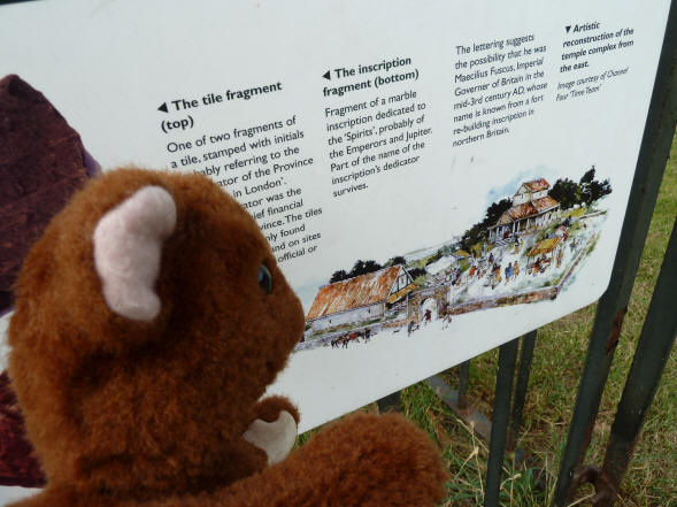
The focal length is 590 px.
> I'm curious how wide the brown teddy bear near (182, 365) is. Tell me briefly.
14.0 centimeters, roughly.
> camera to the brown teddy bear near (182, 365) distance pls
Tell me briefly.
Depth: 17.7 centimeters.
